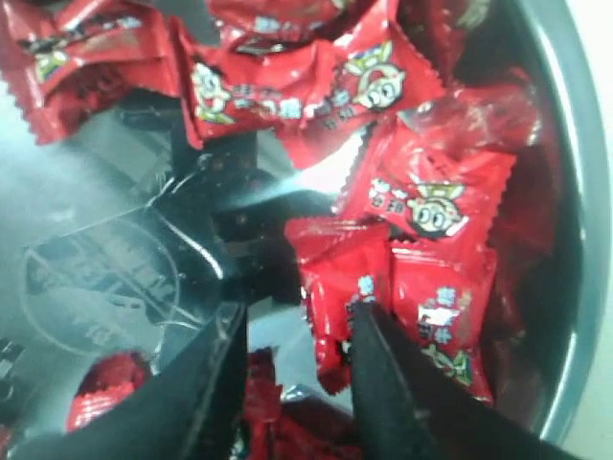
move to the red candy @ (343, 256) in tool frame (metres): right 0.010 / up 0.023 / back 0.001
